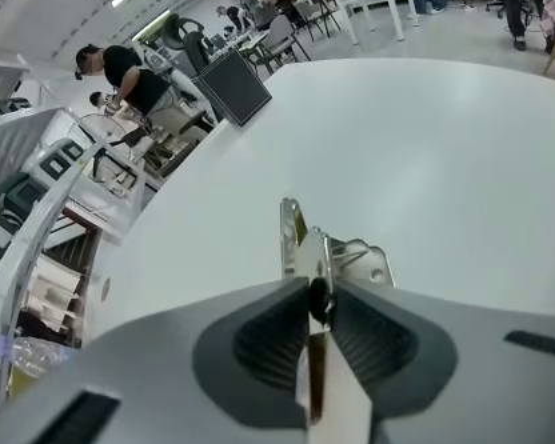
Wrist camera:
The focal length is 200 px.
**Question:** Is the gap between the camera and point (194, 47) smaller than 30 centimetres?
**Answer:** No.

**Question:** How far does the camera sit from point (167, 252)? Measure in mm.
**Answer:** About 297 millimetres.

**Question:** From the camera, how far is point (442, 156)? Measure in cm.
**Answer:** About 12 centimetres.

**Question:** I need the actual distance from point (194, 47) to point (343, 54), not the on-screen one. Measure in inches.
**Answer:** About 86 inches.

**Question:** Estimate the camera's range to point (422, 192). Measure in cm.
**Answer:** About 12 centimetres.

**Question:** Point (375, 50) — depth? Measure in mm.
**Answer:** About 1567 millimetres.

